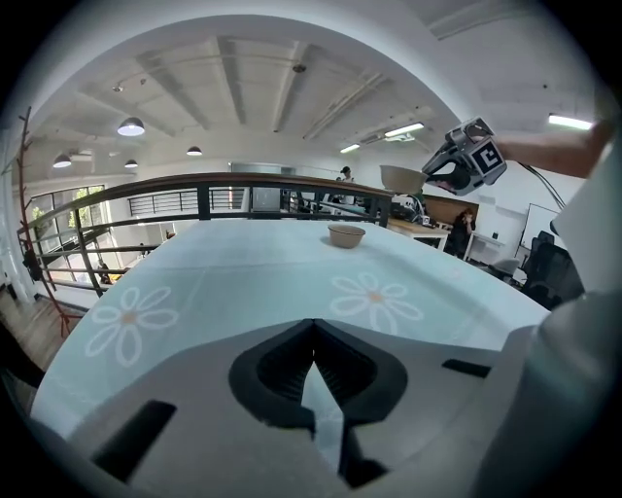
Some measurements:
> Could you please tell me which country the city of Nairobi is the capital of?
Nairobi is the capital of Kenya.
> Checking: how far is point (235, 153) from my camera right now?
Approximately 182.0 inches.
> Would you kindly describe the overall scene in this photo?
The photo shows a bright indoor space seen through a wide-angle lens, with a pale blue-green surface decorated with white flowers in front. A gripper reaches in from the bottom, and another gripper appears at the upper right near an arm. Railings, hanging lamps, desks and people can be seen in the background.
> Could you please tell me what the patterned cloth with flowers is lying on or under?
The flowered cloth is under a small beige bowl.
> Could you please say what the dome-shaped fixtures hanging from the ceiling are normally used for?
Lighting the room
